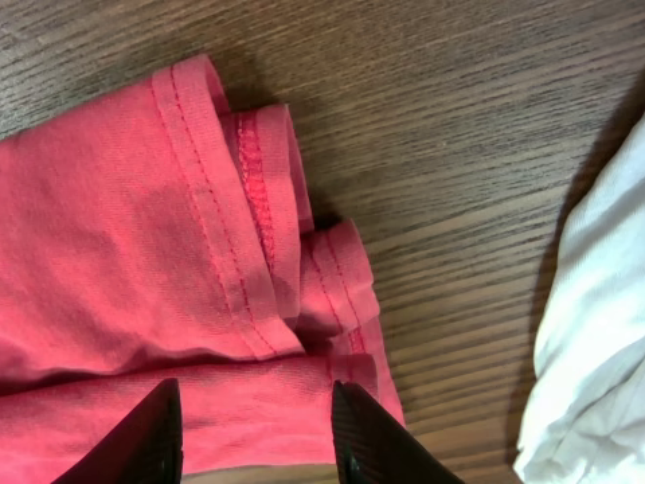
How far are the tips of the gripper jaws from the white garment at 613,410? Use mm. I estimate 165 mm.
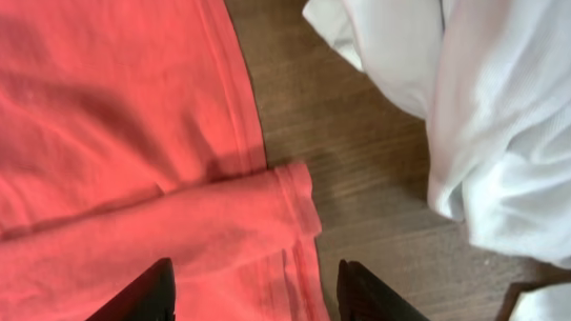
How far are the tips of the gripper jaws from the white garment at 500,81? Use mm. I estimate 85 mm.
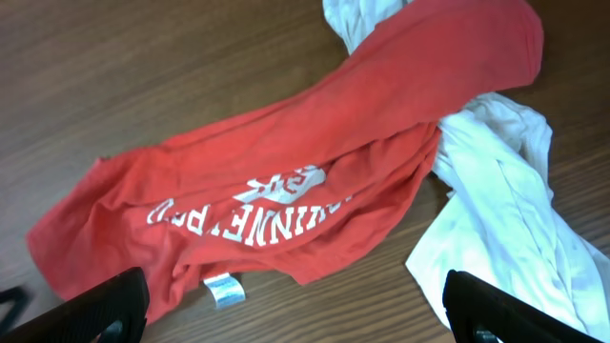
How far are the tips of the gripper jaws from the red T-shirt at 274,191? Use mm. I estimate 244 mm.
